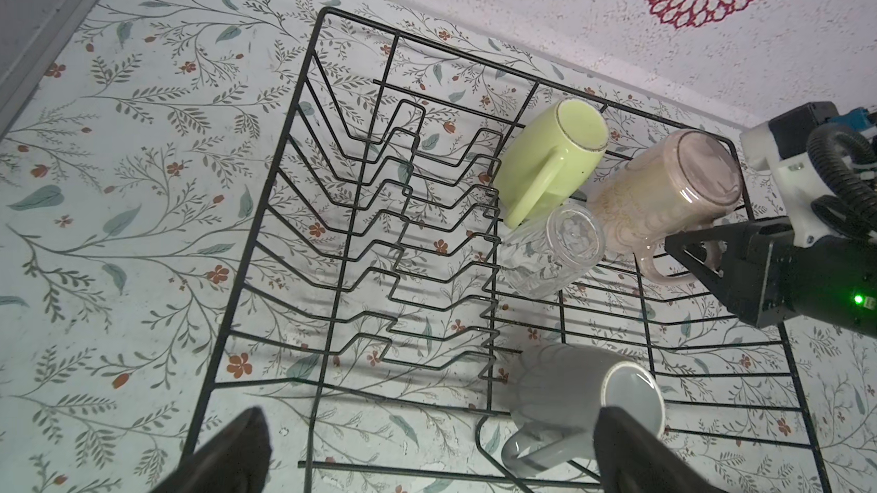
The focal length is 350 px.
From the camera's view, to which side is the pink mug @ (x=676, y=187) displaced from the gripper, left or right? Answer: right
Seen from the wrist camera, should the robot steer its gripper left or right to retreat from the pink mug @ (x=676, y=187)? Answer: left
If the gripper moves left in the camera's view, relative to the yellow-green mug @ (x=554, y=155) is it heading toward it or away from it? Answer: away from it
